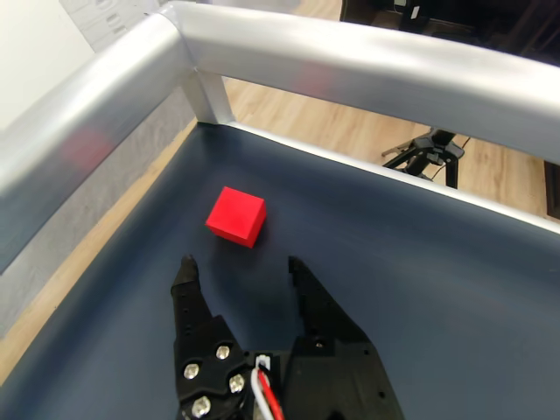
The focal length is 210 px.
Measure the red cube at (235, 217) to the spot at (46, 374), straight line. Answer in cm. 17.2 cm
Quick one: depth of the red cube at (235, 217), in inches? 6.1 in
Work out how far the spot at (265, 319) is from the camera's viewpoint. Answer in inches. 6.0 in
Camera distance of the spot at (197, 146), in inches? 8.6 in
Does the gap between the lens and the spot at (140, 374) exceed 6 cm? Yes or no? Yes
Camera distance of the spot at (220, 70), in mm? 175 mm
